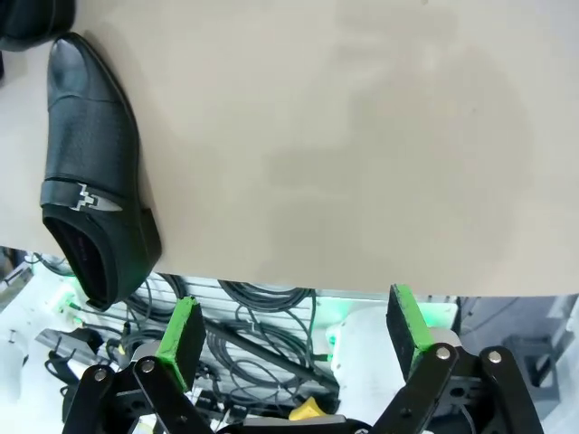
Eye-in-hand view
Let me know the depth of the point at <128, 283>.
Around 30.0cm
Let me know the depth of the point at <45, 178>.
Around 24.5cm
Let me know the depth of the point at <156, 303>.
Around 64.1cm
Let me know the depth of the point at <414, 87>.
Around 21.0cm
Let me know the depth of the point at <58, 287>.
Around 68.1cm
